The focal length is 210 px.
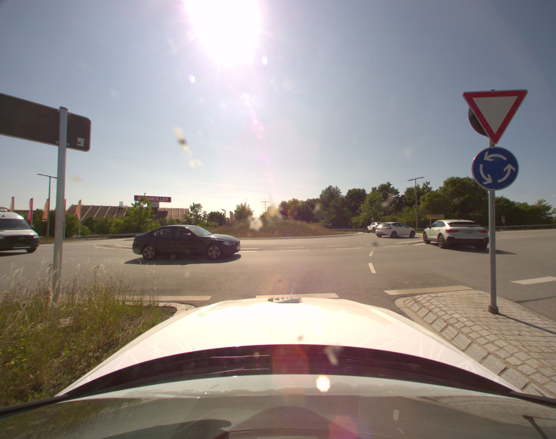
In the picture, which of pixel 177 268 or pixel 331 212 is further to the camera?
pixel 331 212

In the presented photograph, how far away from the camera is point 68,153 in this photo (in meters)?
2.92

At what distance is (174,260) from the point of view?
8478mm

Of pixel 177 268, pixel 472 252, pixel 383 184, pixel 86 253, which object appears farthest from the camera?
pixel 383 184

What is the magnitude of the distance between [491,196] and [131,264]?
71726mm

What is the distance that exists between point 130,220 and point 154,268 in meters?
50.2

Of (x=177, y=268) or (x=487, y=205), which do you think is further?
(x=487, y=205)

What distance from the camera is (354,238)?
60.5ft

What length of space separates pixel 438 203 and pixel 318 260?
46542mm

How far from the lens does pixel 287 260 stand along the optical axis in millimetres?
7867

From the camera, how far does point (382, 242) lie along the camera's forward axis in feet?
48.0

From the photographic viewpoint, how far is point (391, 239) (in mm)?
16639

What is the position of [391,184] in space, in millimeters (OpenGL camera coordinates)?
(33628, 10261, -63664)

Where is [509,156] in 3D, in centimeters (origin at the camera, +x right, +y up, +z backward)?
(313, 84, -286)

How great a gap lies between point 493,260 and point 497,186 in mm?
6742

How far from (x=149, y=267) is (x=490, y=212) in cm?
6320

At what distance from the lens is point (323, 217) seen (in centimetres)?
6698

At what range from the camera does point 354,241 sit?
51.1 ft

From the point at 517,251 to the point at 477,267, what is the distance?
5.67m

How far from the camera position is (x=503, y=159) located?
2.88 m

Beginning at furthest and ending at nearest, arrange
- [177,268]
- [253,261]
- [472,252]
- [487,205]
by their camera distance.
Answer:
[487,205]
[472,252]
[253,261]
[177,268]

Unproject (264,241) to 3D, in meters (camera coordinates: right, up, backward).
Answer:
(-1.36, -1.80, -16.41)

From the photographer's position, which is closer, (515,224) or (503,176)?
(503,176)
